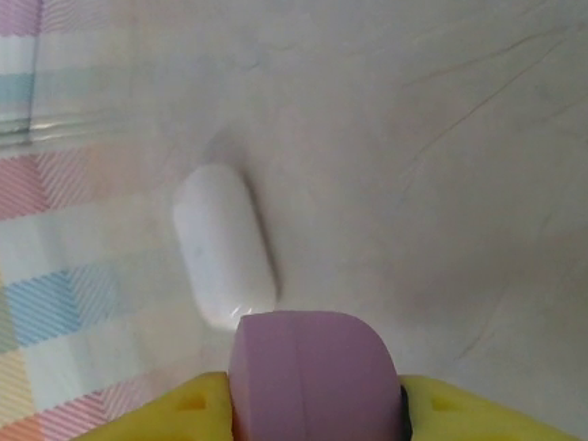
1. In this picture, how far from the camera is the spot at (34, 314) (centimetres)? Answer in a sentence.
The spot at (34, 314) appears at a camera distance of 73.6cm.
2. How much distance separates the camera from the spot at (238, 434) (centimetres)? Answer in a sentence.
The estimated depth of the spot at (238, 434) from the camera is 7.4cm.
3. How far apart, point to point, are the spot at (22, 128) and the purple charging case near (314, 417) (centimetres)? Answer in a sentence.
The 3D distance between the spot at (22, 128) and the purple charging case near (314, 417) comes to 79.6cm.
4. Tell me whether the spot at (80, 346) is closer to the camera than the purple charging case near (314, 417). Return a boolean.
false
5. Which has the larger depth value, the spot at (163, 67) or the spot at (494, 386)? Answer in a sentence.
Comparing the spot at (163, 67) with the spot at (494, 386), the object at greater depth is the spot at (163, 67).
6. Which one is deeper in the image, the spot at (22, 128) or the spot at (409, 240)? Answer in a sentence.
From the camera's viewpoint, the farther of the spot at (409, 240) and the spot at (22, 128) is the spot at (22, 128).
